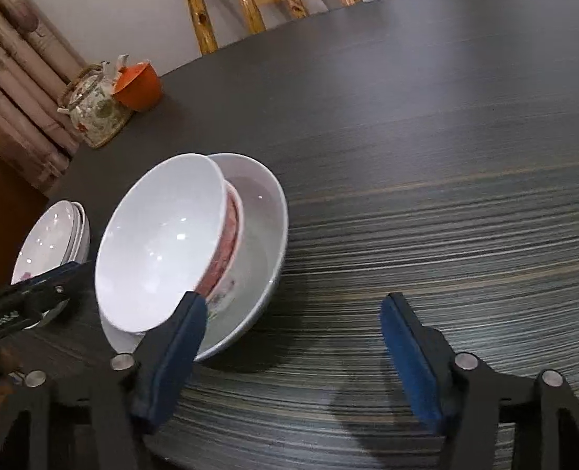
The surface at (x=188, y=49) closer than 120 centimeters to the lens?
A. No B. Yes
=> B
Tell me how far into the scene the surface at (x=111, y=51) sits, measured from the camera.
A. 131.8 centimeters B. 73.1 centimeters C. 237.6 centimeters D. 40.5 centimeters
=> B
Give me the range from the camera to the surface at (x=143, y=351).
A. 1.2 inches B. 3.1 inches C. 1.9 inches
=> B
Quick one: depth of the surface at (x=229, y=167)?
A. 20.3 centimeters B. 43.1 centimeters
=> A
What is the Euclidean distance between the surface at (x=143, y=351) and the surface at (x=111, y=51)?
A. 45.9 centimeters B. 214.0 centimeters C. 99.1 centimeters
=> C
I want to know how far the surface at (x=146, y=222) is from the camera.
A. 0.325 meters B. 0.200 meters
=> B
